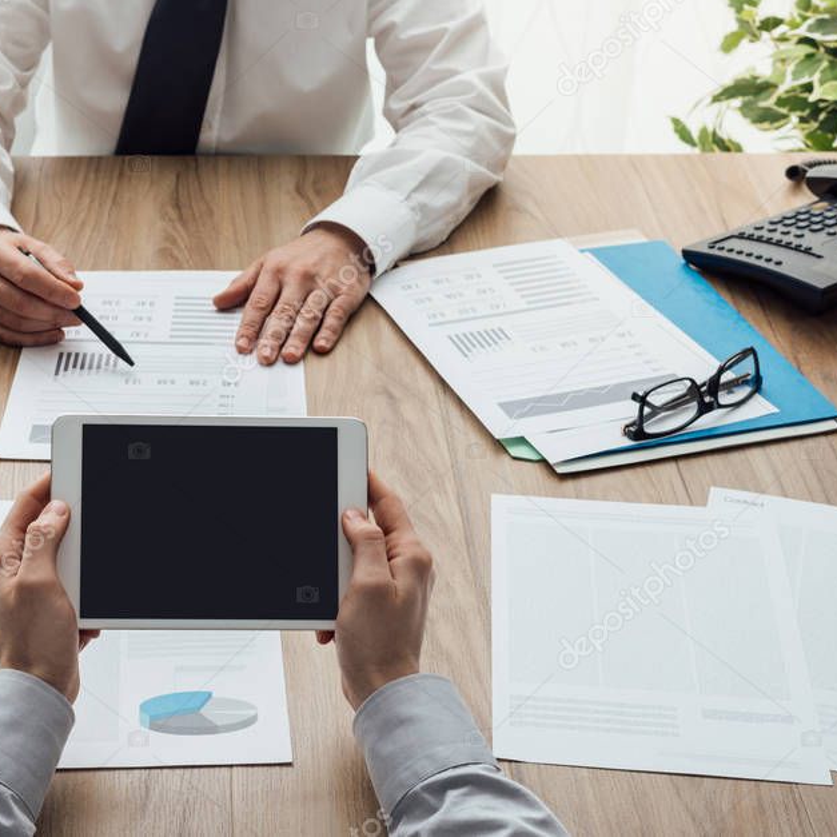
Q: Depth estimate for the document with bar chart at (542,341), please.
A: ~138.0 cm.
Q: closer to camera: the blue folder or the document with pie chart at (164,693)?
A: The document with pie chart.
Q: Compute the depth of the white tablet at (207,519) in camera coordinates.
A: ~108.1 cm.
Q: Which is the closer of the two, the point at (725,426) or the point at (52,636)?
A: The point at (52,636).
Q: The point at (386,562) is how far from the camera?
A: ~105.7 cm.
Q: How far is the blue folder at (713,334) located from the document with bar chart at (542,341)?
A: ~13.9 cm.
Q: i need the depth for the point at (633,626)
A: ~113.4 cm.
